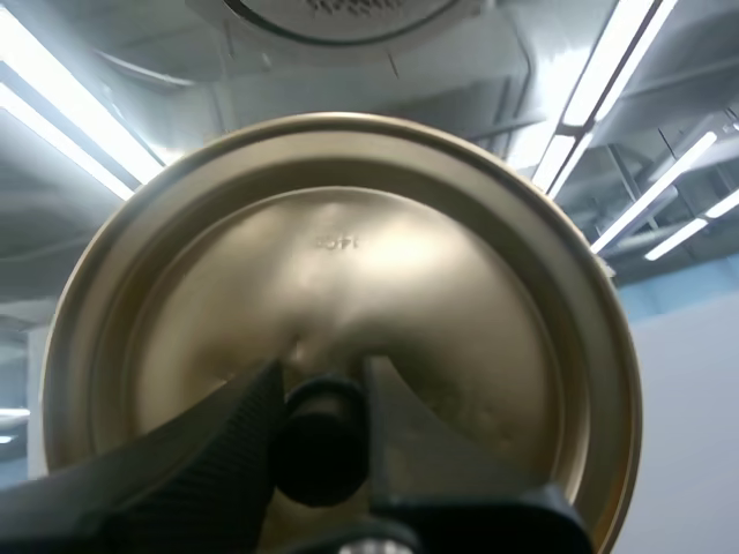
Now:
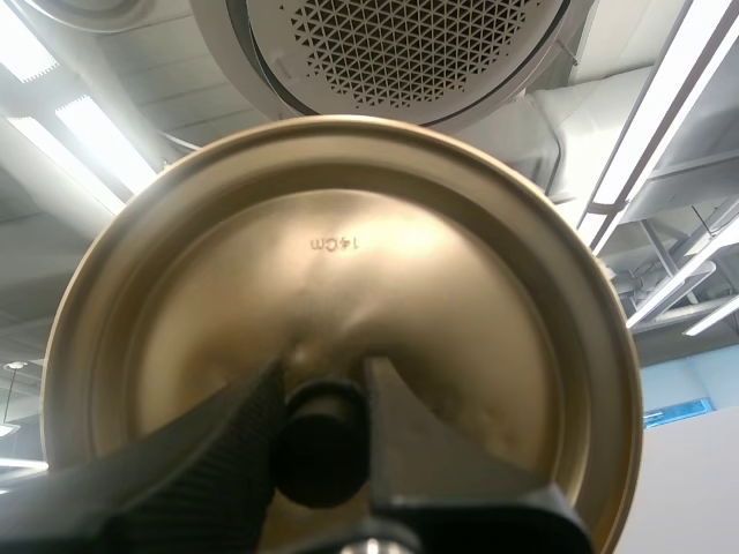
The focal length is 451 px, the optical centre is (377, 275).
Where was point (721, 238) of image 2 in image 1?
[684, 162]
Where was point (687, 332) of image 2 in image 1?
[647, 257]
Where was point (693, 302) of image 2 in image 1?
[653, 228]
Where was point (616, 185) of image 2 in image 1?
[585, 105]
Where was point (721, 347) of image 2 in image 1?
[676, 270]
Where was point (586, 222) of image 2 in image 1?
[554, 144]
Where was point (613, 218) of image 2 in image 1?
[581, 140]
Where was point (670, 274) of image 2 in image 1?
[634, 199]
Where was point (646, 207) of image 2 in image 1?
[614, 129]
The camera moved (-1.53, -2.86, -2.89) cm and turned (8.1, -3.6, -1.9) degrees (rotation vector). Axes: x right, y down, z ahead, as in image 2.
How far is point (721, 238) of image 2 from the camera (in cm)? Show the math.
In image 1: (684, 162)
Lens distortion: small
With the camera's turn undone = (684, 162) rotated by (-8.1, 3.6, 1.9) degrees = (722, 235)
Disparity in y = 235 - 238 = -3 px, too small to triangulate
Depth by eye ≈ 287.1 cm
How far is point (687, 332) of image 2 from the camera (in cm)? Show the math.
In image 1: (647, 257)
Lens distortion: small
With the camera's turn undone = (647, 257) rotated by (-8.1, 3.6, 1.9) degrees = (688, 331)
Disparity in x = 688 - 687 = 1 px, too small to triangulate
Depth by eye ≈ 482.2 cm
